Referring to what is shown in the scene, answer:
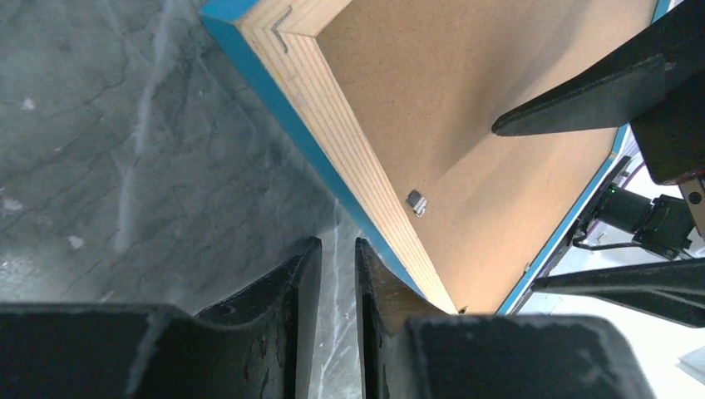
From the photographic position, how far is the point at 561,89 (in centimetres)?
15.9

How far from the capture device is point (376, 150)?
0.137 meters

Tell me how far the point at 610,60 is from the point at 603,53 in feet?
0.474

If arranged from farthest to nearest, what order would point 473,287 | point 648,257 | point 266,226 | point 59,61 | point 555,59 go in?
1. point 648,257
2. point 473,287
3. point 555,59
4. point 266,226
5. point 59,61

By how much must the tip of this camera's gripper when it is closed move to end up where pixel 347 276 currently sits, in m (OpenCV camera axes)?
(0.004, 0.021, 0.034)

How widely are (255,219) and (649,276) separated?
14.4 centimetres

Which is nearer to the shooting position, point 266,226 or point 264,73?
point 264,73

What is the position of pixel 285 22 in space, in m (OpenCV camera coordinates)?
(-0.015, -0.040, 0.080)

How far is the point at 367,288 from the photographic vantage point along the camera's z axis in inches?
3.59

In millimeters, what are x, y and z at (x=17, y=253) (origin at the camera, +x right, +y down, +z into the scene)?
(-77, 12, 82)

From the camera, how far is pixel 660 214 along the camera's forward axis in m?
0.525

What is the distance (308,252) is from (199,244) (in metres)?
0.035

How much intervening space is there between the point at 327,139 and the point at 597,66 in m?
0.128

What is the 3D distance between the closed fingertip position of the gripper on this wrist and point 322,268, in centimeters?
2.2

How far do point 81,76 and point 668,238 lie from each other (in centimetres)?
67.3

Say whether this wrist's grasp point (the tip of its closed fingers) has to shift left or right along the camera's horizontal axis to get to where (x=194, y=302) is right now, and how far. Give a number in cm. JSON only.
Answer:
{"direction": "left", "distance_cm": 4.8}

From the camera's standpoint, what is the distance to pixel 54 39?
0.230 ft

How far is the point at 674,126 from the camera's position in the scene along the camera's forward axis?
0.548ft

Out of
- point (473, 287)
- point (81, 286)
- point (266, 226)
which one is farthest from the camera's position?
point (473, 287)

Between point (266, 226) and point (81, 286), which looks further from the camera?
point (266, 226)

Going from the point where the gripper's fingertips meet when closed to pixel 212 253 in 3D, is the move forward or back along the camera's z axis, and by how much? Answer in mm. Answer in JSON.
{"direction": "back", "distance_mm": 30}

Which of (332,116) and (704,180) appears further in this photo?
(704,180)

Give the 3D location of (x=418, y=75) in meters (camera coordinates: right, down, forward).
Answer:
(0.025, -0.047, 0.134)

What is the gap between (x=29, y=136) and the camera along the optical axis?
2.92 inches

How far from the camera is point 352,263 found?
180 mm

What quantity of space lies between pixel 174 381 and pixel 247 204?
8.8 centimetres

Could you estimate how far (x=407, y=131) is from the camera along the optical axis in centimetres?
14.6
